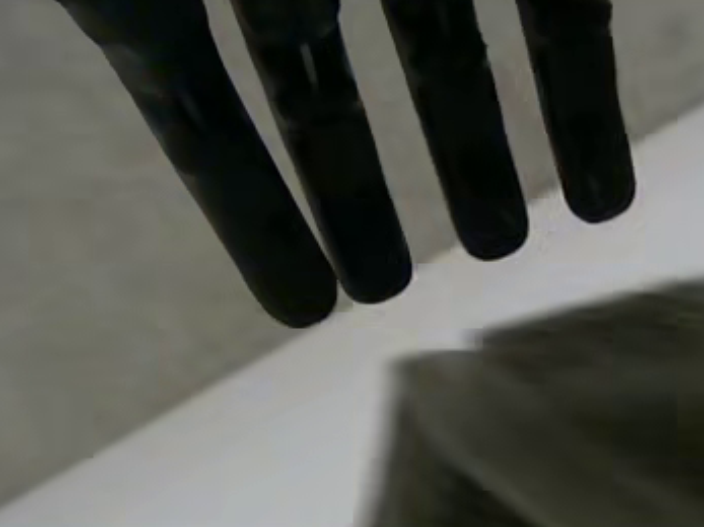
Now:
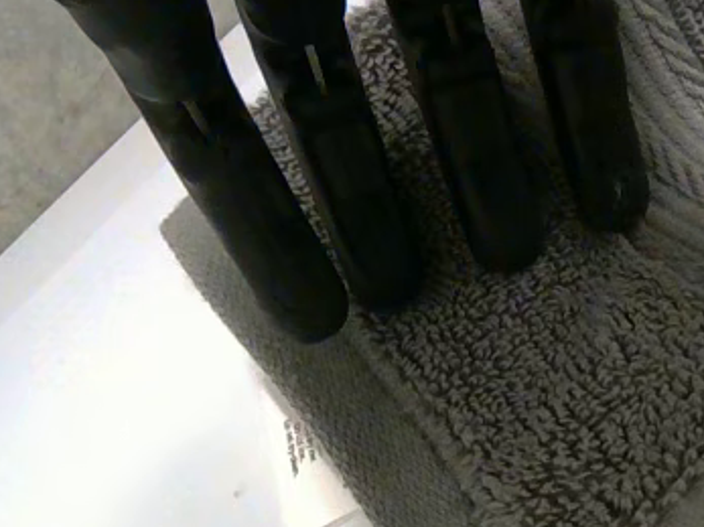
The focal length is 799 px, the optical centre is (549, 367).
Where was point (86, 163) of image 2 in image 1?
[208, 383]
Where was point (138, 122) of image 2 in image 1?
[258, 362]
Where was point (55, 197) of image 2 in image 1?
[175, 405]
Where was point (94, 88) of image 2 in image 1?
[233, 330]
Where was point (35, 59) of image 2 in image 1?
[197, 303]
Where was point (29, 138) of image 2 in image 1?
[172, 358]
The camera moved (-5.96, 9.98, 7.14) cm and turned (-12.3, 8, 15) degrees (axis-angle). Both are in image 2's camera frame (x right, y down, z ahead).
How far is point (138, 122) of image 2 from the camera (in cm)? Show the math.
Match in image 1: (258, 362)
Lens distortion: small
Without the rotation = (258, 362) rotated by (12.3, -8, -15) degrees = (106, 282)
Shift in y = 282 - 122 = 160 px
Pixels from centre = 282 - 367 = -85 px
Depth = (focal length * move down - pixels from centre * move ahead) / shift = (799 * 9.98 - (-85) * 7.14) / 160 = (7974.02 - (-606.9)) / 160 = 8580.92 / 160 = 53.6 cm
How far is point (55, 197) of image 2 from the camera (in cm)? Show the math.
Match in image 1: (175, 405)
Lens distortion: small
Without the rotation = (175, 405) rotated by (12.3, -8, -15) degrees = (32, 350)
Shift in y = 350 - 197 = 153 px
Pixels from centre = 350 - 367 = -17 px
Depth = (focal length * move down - pixels from centre * move ahead) / shift = (799 * 9.98 - (-17) * 7.14) / 153 = (7974.02 - (-121.38)) / 153 = 8095.4 / 153 = 52.9 cm
